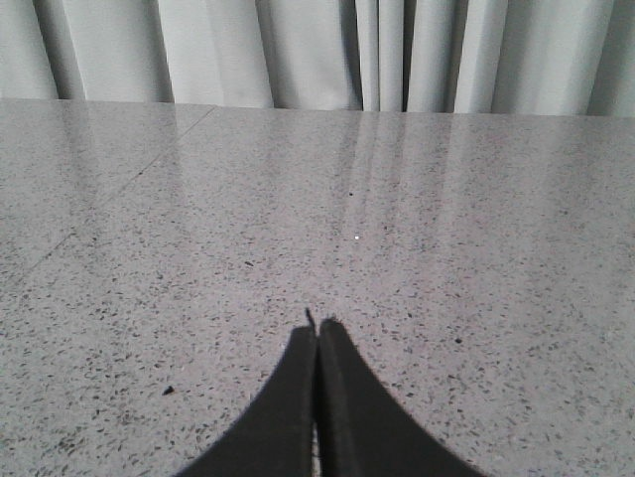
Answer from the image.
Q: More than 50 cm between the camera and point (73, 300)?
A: No.
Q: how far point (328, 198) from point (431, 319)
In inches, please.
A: 6.2 in.
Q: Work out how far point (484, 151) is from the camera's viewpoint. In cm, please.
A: 47.5 cm.
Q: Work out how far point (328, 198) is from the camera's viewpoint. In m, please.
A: 0.379 m.
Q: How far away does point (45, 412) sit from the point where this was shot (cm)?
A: 19.5 cm.
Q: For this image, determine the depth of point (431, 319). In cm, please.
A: 24.6 cm.
